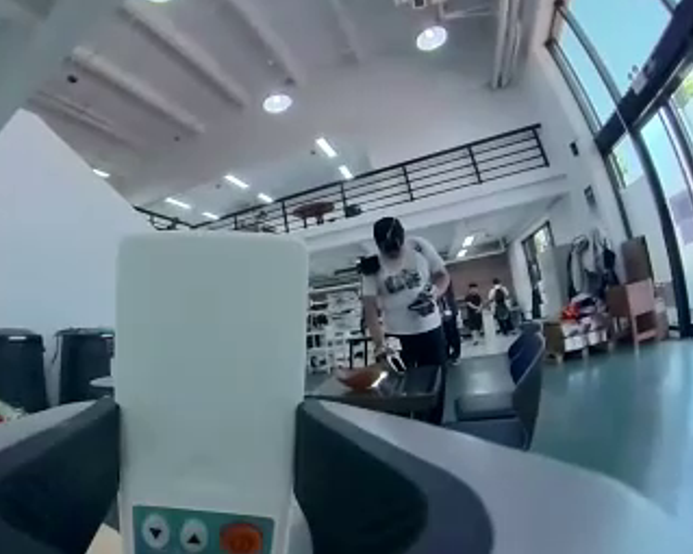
### quick q: pixel (x=172, y=29) under 9 metres from the cam? Reply YES or NO.
YES.

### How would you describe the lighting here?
Bright, with daylight and ceiling lights

### Find the distance between pixel (x=172, y=72) and the camera. Use m. Roughly is fine.
5.2 metres.

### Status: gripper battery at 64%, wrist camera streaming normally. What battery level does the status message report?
The status message reports a gripper battery level of 64%.

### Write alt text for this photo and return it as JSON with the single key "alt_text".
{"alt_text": "A white device with buttons held between dark gripper jaws, with a person leaning over a table in a bright, high-ceilinged room behind it."}

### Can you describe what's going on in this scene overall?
A gripper is holding a white device with a few buttons close to the camera. Behind it, a person in a white T-shirt leans over a table, and other people stand further back. The room is large and open, with tall windows, a railed upper level and a high white ceiling.

### Compute the depth of pixel (x=98, y=240) in camera coordinates. Use m. Roughly is fine.
3.0 metres.

### Pixel (x=5, y=294) or the remote seen at (x=213, y=418), farther from camera?
Pixel (x=5, y=294).

